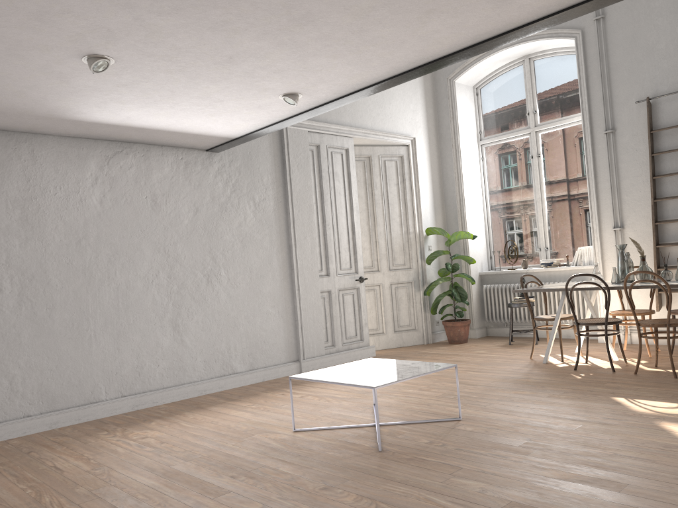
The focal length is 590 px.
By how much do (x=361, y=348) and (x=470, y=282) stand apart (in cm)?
187

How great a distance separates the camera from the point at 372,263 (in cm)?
803

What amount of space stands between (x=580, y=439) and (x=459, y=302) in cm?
441

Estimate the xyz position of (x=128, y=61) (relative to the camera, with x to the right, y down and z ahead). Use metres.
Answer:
(-1.25, -1.18, 3.50)

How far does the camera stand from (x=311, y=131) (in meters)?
7.07

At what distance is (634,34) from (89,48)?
605 cm

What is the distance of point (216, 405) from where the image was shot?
5.25 metres

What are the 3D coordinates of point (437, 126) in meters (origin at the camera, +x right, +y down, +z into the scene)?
(1.48, -1.98, 8.78)

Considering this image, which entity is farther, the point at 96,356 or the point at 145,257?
the point at 145,257

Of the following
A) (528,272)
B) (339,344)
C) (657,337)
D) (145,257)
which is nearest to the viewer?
(657,337)

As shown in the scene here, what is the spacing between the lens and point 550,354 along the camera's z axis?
260 inches

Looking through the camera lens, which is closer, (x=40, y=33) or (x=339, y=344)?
(x=40, y=33)

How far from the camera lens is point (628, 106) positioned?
268 inches

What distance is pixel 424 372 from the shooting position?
3.92 metres

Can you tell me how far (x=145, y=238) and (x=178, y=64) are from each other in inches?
90.9

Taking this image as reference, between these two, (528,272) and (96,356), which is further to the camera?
(528,272)

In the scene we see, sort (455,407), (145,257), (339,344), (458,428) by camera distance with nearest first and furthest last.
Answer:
(458,428), (455,407), (145,257), (339,344)

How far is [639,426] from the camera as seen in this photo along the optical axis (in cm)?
366

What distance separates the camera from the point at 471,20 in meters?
3.30

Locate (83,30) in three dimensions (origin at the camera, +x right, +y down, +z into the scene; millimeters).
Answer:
(-1326, -1185, 3043)

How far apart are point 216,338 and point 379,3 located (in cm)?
392

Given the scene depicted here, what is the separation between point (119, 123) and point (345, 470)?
130 inches

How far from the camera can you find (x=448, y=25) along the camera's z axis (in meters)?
3.34
